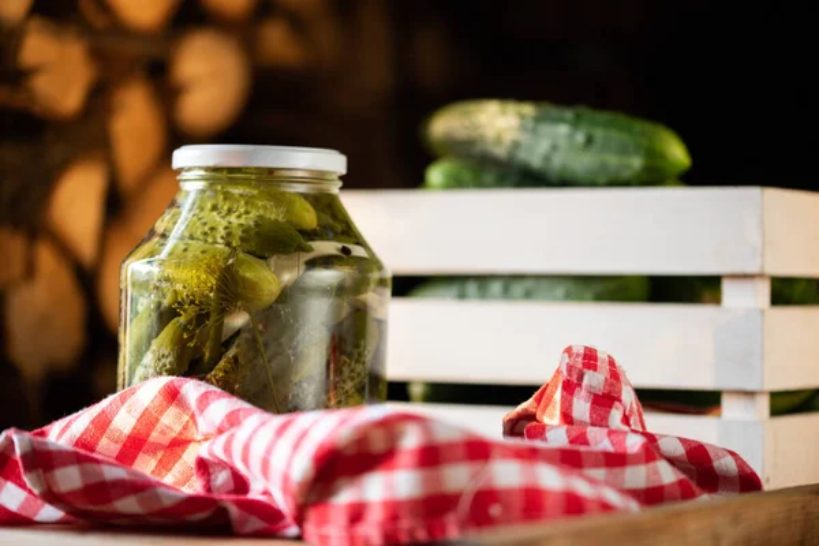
distance the small gherkin at column 243, row 221 to the glass jar at column 258, row 284 ... 37 mm
the white metal jar lid at column 260, row 157 behind pixel column 471, row 449 (depth) ... 212 mm
pixel column 782, row 462 vs the glass jar at column 258, row 284 farther ... pixel column 782, row 462
the small gherkin at column 243, row 221 distance from lens ... 773 mm
3D distance between pixel column 471, row 449 and the white metal jar lid at column 260, row 157 ... 255 mm
pixel column 782, row 462 → pixel column 174, row 407 length ... 590 mm
pixel column 174, row 407 camera range ... 699 mm
